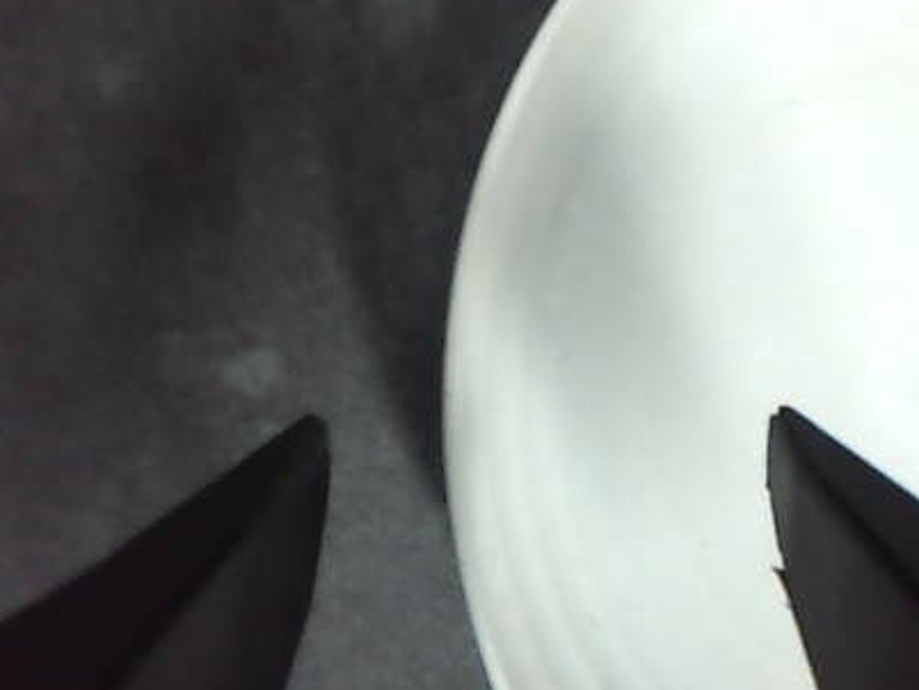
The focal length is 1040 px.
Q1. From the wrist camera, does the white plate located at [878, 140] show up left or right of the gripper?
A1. From what I can see, right.

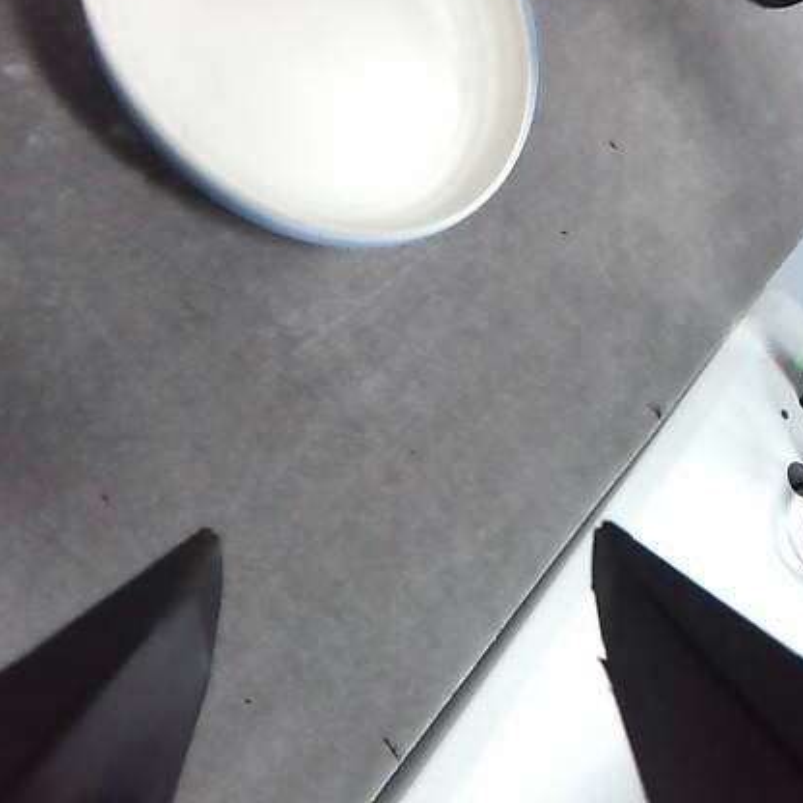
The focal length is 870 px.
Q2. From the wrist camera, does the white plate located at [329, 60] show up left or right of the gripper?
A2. From what I can see, left.

